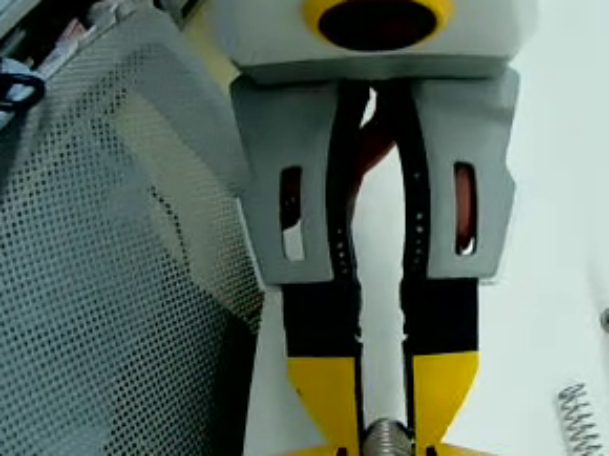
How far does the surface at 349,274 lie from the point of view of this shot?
13.3 centimetres

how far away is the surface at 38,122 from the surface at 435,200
19.4 centimetres

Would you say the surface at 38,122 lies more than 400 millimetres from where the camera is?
No

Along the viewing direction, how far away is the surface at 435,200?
12.2 centimetres

